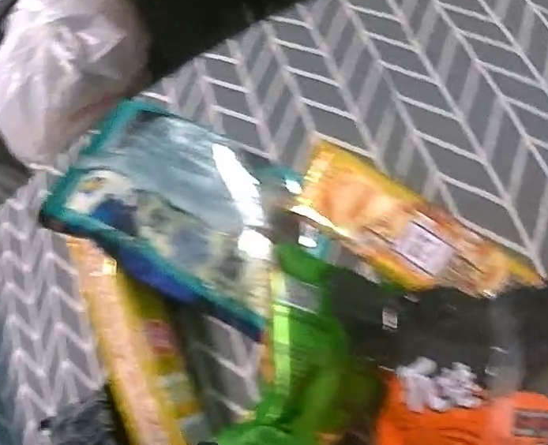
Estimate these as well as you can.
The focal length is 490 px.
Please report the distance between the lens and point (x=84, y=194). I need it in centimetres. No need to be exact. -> Its depth is about 24 centimetres.
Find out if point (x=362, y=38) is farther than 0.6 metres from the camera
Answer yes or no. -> no
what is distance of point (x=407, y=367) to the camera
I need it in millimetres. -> Maybe 139 millimetres.
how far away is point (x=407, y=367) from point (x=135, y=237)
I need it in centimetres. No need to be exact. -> I'd say 16 centimetres.
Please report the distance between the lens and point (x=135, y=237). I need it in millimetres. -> The depth is 243 millimetres.
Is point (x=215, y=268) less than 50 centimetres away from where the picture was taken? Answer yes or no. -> yes
